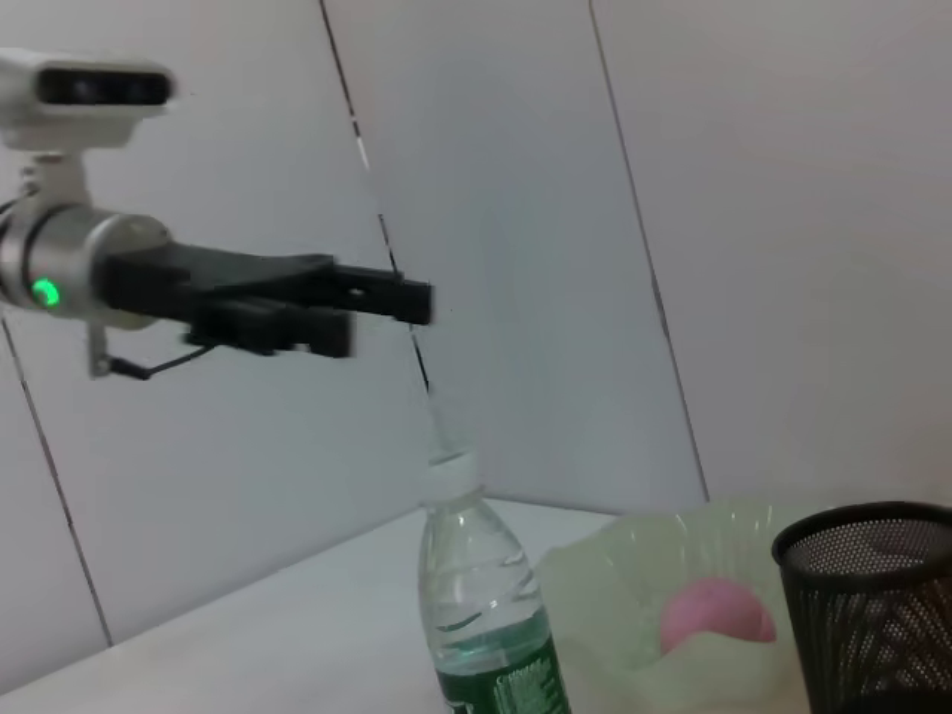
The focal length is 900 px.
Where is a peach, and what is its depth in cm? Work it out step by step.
Location: (717, 616)
Edge pixels: (660, 618), (765, 607)
Size in pixels = √((765 − 660)² + (618 − 607)²) = 106 px
Real size ≈ 5.9 cm
Depth = focal length × real size ÷ size in pixels = 900 × 5.9 ÷ 106 = 50.1 cm
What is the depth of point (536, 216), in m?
0.81
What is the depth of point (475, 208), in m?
0.88
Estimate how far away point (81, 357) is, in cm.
86.3
